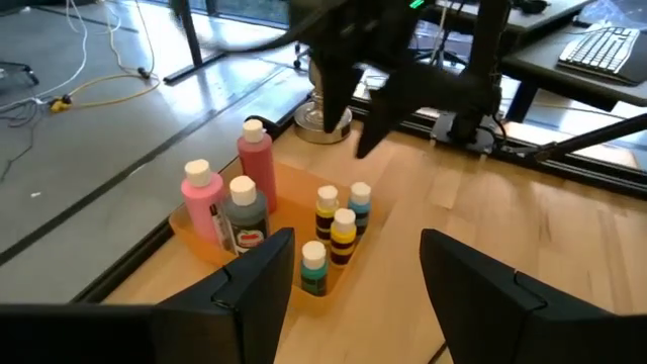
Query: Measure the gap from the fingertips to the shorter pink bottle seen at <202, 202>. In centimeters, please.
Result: 32.2 centimeters
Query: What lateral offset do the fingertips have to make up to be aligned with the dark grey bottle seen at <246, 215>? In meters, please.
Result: left 0.102 meters
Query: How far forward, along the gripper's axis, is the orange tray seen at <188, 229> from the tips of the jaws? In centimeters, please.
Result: 30.1 centimeters
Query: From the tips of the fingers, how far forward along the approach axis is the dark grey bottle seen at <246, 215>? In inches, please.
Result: 9.4 inches
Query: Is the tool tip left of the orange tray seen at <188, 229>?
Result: no
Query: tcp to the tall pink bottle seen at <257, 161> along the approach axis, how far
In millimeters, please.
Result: 355 millimeters
